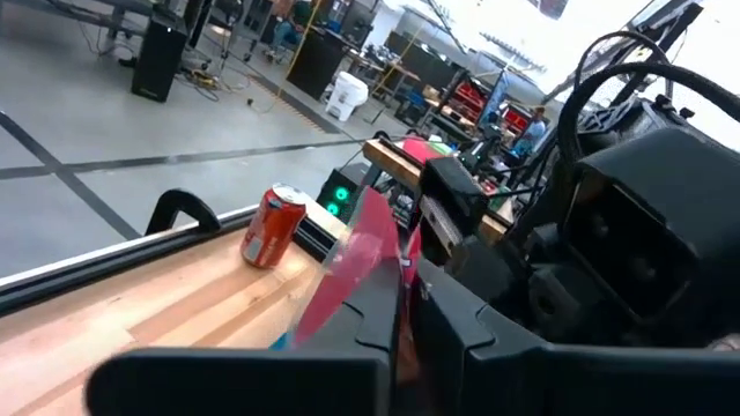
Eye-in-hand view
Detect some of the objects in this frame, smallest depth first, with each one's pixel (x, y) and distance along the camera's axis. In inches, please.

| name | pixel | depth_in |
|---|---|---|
| red soda can | [282, 207] | 20.9 |
| black speaker | [339, 193] | 87.6 |
| black computer tower | [165, 37] | 107.2 |
| white bucket | [349, 91] | 199.7 |
| black cabinet | [315, 67] | 207.6 |

